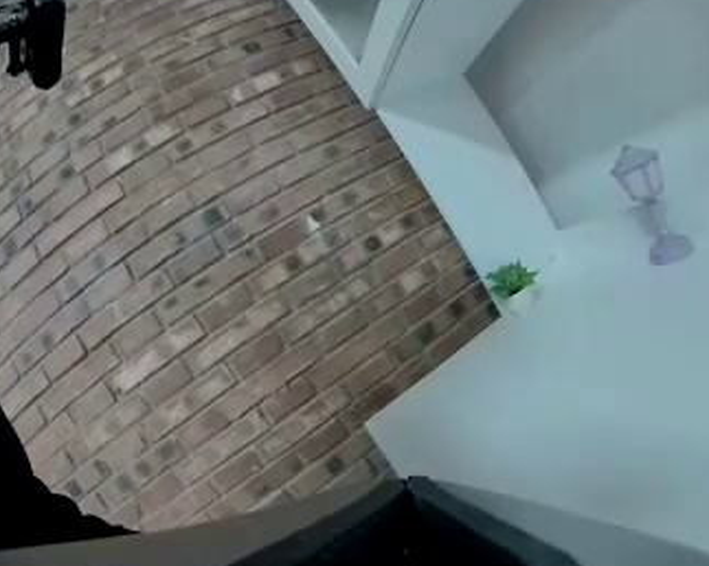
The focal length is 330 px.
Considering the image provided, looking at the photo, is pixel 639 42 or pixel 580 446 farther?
pixel 639 42

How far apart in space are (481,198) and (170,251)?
0.653 metres

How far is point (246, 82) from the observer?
0.739 meters

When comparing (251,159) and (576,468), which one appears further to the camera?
(251,159)

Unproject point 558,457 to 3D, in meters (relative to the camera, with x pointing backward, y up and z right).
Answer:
(-0.240, -0.157, 0.182)

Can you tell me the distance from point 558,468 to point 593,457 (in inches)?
1.29

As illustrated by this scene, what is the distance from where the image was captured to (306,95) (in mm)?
760

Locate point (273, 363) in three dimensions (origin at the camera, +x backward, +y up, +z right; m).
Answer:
(-0.680, -0.164, -0.171)

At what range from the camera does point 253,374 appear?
2.197ft

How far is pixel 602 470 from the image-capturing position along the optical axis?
196 millimetres

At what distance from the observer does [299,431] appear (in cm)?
67.0

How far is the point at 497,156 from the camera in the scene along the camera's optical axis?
2.195 ft

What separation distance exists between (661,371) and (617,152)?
458 mm

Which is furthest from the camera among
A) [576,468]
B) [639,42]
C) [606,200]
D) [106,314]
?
[106,314]

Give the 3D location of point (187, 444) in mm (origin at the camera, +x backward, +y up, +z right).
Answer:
(-628, -328, -360)

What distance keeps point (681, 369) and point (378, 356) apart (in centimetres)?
56.8

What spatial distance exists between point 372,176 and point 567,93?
44.9 cm

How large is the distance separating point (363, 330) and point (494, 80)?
631 mm

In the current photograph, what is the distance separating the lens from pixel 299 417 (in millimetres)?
674

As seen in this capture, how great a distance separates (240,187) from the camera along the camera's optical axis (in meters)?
0.710

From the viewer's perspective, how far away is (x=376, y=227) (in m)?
0.752

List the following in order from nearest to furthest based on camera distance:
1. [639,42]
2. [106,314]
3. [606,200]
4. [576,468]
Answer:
[576,468] → [639,42] → [606,200] → [106,314]

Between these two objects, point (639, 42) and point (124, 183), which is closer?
point (639, 42)
